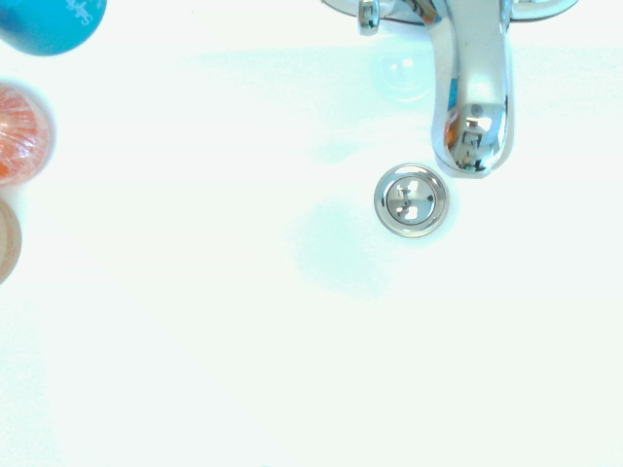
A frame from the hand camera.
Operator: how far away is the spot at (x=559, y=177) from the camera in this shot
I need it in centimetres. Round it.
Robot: Maybe 48 cm.
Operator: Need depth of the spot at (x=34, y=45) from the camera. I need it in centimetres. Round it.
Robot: Looks like 50 cm.
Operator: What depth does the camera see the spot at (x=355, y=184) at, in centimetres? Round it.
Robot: Estimated at 49 cm.
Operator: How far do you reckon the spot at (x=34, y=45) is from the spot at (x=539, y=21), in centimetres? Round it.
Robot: Around 42 cm, point to point.
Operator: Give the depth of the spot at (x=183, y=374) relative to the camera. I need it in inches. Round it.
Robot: Close to 19 in.
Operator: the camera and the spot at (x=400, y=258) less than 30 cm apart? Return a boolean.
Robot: false
